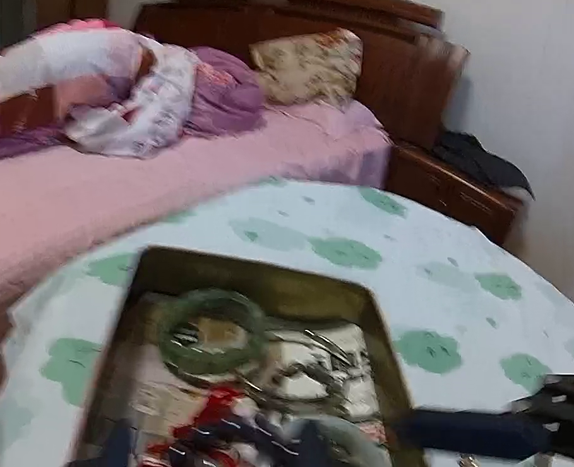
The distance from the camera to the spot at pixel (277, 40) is 1593 millimetres.
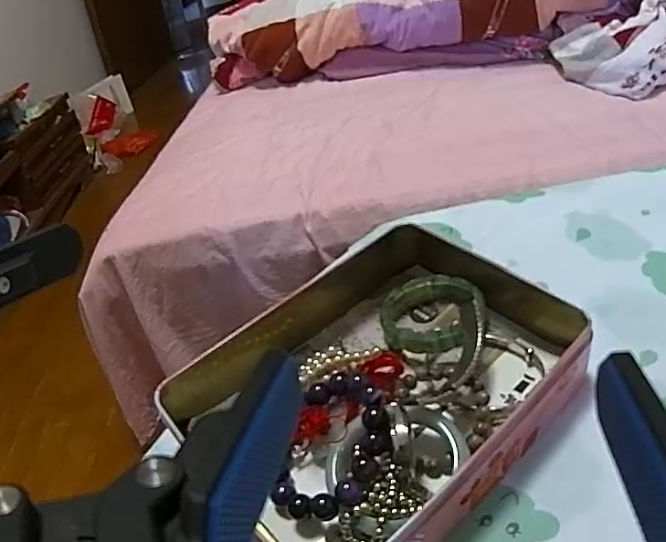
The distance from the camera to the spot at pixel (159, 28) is 3658 millimetres.
